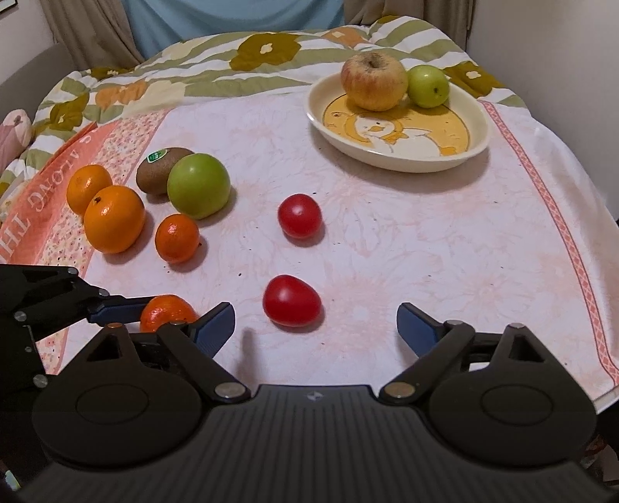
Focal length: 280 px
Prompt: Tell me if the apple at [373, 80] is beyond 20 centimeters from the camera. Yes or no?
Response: Yes

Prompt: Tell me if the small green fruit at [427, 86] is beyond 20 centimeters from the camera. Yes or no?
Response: Yes

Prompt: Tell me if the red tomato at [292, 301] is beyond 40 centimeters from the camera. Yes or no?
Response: No

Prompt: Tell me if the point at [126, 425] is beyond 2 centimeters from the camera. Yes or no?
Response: Yes

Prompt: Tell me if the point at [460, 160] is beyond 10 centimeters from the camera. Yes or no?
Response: Yes

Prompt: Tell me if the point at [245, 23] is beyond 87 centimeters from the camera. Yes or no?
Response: Yes

